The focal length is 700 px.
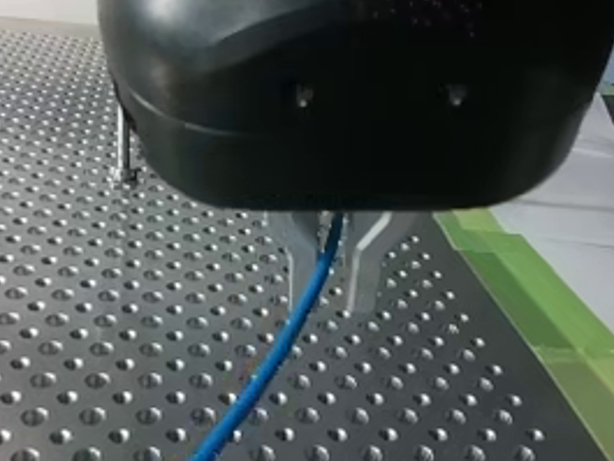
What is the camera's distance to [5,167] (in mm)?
424

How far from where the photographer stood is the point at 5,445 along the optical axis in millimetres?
231

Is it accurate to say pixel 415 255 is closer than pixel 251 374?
No

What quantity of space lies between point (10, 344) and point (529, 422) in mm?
211

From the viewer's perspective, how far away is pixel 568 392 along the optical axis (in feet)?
0.997

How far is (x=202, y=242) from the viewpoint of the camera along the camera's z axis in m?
0.378

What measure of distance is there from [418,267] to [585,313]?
0.087 meters

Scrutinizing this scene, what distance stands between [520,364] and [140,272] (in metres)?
0.183

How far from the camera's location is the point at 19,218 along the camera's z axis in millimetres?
372

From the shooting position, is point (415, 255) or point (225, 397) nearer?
point (225, 397)

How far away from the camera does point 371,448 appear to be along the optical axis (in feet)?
0.840

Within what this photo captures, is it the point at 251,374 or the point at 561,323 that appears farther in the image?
the point at 561,323

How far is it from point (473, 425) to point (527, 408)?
2.9cm

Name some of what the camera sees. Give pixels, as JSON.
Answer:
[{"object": "blue cable", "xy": [295, 330]}]

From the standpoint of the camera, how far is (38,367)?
268 mm

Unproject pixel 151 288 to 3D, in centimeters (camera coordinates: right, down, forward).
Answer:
(-7.3, 2.7, 32.9)

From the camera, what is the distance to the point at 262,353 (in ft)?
0.976

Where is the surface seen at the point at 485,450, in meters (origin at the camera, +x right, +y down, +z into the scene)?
(0.067, 0.083, 0.263)
